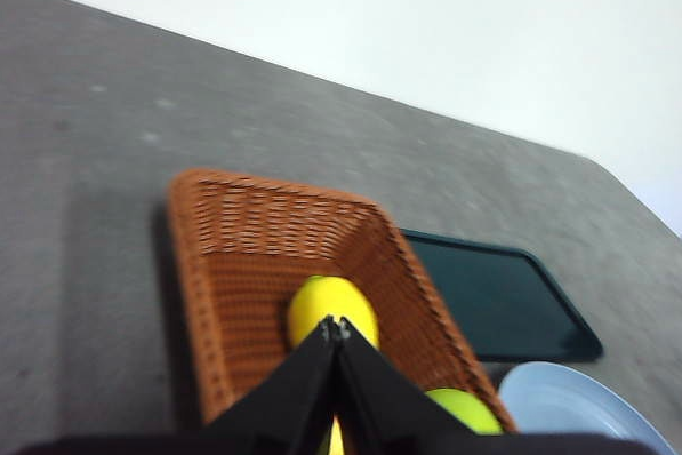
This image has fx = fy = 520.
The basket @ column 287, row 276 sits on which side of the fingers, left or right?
Left
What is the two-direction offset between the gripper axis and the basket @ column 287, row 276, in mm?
Left: 39 mm / down: 112 mm
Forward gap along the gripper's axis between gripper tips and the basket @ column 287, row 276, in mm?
267 mm
